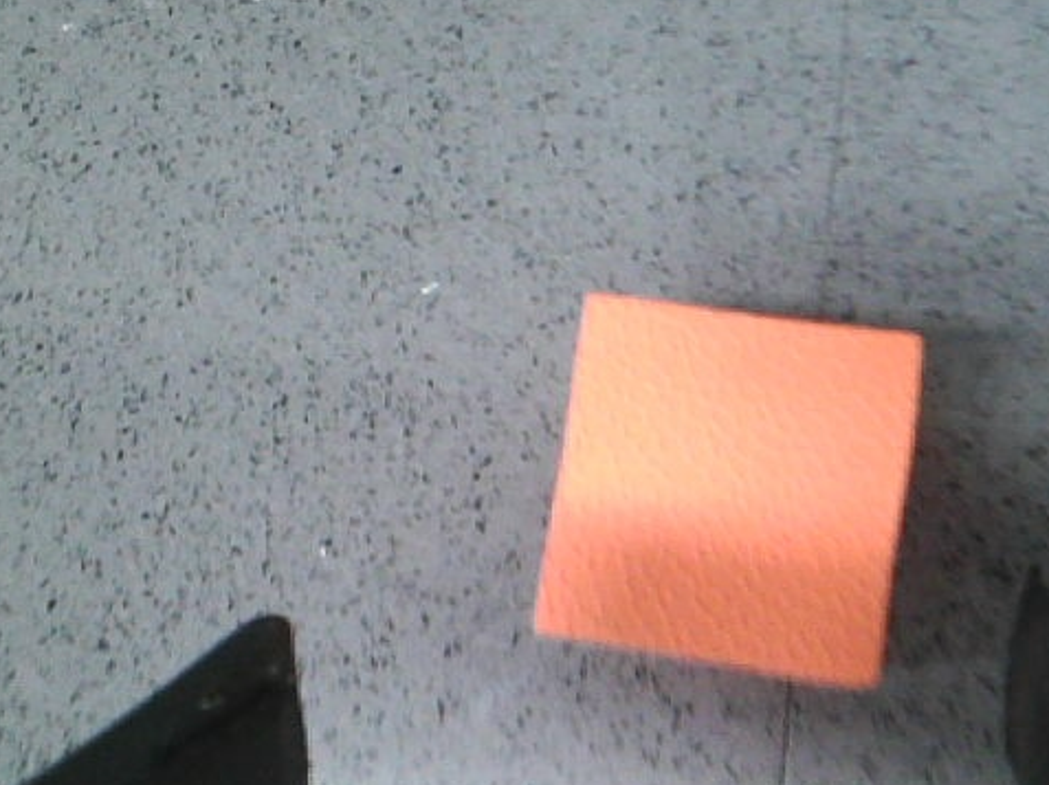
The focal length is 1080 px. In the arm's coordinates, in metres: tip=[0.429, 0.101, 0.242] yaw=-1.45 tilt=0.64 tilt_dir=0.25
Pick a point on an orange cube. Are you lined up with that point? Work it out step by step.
Orange cube: pixel (737, 460)
Going straight down, the gripper lands at: (720, 685)
Offset right in the image ≈ 0.008 m
Offset up in the image ≈ 0.037 m
Image right, in the arm's axes = (cos(yaw), sin(yaw)) = (cos(-1.45), sin(-1.45)) = (0.121, -0.993)
Image up, in the arm's axes = (-sin(yaw), cos(yaw)) = (0.993, 0.121)
Move = offset right × image right + offset up × image up = 0.008 × (0.121, -0.993) + 0.037 × (0.993, 0.121) = (0.038, -0.003) m
Target = tip + move = (0.429, 0.101) + (0.038, -0.003) = (0.467, 0.098) m
Distance to move = √(0.038² + (-0.003)²) = 0.038 m
Lined up (within 0.02 m)? 0.038 ≥ 0.02, so no
